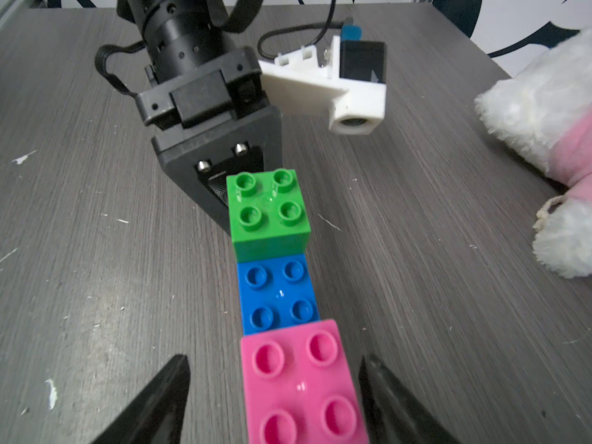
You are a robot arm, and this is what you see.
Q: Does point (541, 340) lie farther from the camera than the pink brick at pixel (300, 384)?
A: yes
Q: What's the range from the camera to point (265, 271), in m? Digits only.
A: 0.103
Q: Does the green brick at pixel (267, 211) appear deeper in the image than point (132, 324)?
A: no
